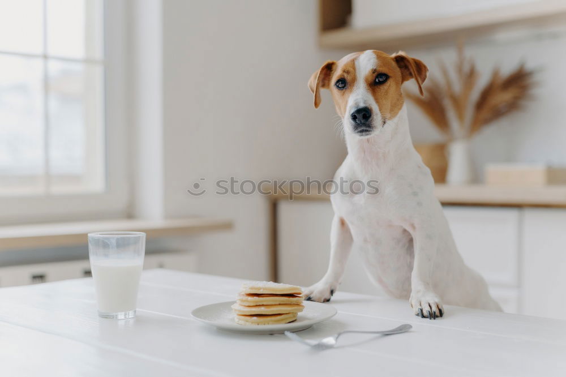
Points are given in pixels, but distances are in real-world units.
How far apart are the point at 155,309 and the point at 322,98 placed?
2065mm

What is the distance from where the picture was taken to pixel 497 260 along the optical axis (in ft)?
6.86

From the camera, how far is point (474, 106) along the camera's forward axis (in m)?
2.62

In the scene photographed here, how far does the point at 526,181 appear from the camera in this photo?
2193 millimetres

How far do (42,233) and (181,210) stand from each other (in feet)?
2.08

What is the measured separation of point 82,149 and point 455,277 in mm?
1592

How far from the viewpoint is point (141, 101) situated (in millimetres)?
2418

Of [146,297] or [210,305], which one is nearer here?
[210,305]

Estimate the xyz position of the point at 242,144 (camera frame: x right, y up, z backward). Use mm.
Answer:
(-171, 188, -2609)

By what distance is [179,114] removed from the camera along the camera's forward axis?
2375mm

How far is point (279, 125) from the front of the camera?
9.09ft

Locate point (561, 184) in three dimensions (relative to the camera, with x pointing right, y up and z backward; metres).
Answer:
(1.00, 0.01, -2.21)

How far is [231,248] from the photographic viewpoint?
2596 millimetres

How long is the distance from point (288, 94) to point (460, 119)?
30.0 inches

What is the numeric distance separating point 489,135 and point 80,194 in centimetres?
175

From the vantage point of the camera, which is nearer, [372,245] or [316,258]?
[372,245]

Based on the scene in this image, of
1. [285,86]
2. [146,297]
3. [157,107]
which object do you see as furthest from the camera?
[285,86]

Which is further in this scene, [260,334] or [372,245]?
[372,245]

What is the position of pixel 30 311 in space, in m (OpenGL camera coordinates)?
(-0.40, -0.20, -0.98)

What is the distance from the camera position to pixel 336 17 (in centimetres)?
298

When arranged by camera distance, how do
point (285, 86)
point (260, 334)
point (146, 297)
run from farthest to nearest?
point (285, 86) > point (146, 297) > point (260, 334)

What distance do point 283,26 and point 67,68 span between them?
0.96 metres

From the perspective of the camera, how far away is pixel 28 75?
218 centimetres
